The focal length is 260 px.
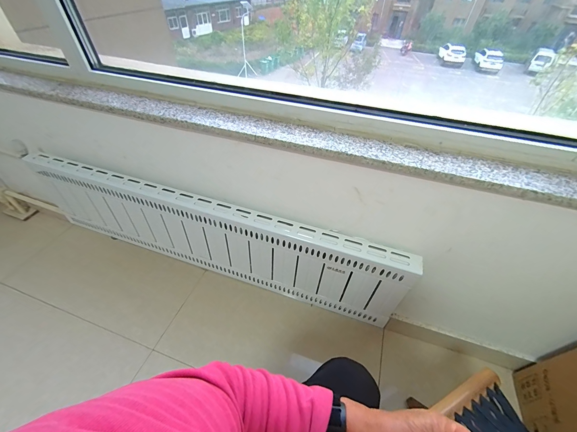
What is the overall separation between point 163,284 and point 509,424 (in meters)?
1.228

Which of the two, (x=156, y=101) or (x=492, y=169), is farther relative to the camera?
(x=156, y=101)

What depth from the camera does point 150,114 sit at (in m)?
0.711

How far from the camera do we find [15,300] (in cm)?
114.1

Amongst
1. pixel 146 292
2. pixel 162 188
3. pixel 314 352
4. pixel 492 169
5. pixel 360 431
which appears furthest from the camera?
pixel 146 292

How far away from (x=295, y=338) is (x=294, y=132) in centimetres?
79.2

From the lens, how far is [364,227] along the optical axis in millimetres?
758

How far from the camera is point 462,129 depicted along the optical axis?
60.7cm

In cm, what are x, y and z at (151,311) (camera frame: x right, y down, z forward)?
(-57.3, 40.1, 108.8)

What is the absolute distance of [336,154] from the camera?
1.987 ft

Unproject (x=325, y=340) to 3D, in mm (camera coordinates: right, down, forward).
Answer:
(146, 495, 1031)

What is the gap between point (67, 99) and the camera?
78.3cm

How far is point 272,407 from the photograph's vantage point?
0.341 meters

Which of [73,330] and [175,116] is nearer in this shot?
[175,116]

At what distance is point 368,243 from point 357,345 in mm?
513

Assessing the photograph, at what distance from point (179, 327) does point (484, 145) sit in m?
1.158

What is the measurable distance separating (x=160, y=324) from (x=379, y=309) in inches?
33.41

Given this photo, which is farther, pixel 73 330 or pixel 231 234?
pixel 73 330

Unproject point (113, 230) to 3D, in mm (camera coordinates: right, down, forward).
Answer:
(-748, 63, 1108)

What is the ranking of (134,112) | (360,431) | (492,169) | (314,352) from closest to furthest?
1. (360,431)
2. (492,169)
3. (134,112)
4. (314,352)

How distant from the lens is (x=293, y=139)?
63.1 centimetres

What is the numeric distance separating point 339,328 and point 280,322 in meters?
0.241

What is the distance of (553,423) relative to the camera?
72.9 cm
